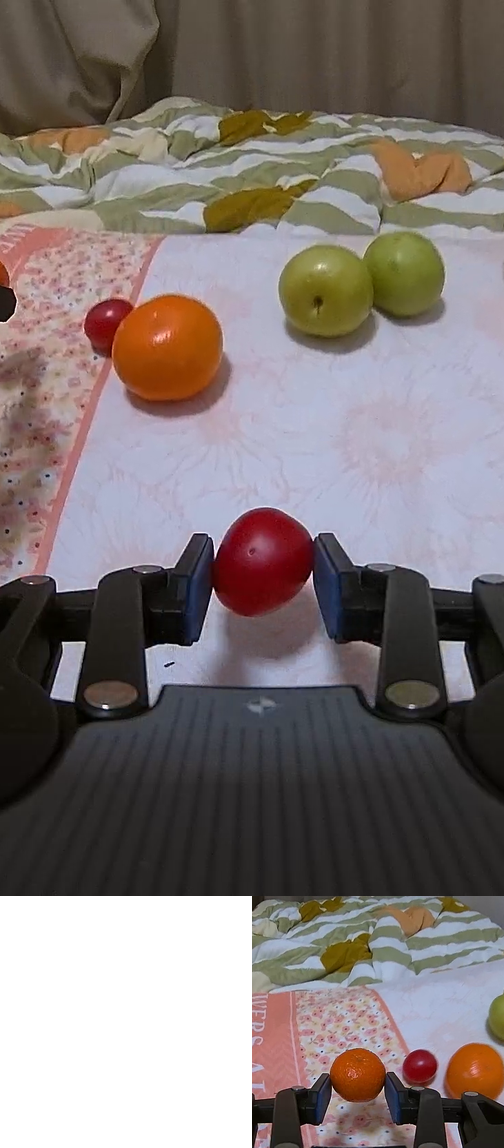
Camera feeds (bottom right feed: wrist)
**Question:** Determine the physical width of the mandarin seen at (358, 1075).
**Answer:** 1.3 inches.

